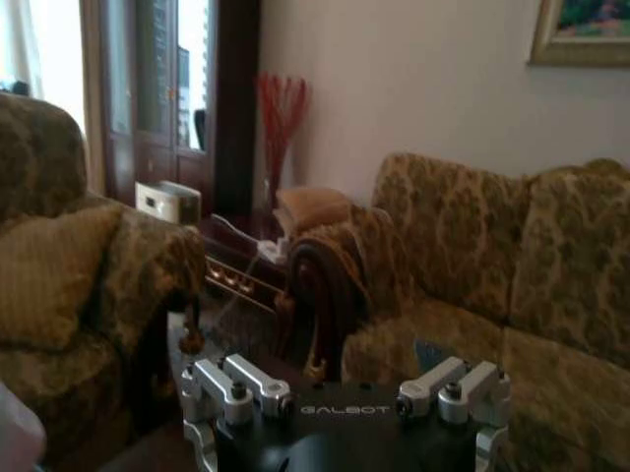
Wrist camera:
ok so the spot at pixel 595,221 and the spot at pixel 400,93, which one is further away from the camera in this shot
That would be the spot at pixel 400,93.

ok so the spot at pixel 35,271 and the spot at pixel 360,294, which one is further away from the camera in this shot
That would be the spot at pixel 360,294.

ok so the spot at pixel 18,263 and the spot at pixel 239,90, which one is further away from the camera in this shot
That would be the spot at pixel 239,90.

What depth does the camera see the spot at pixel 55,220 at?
1.15 m.

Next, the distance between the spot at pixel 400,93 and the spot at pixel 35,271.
I get 1.89 m.

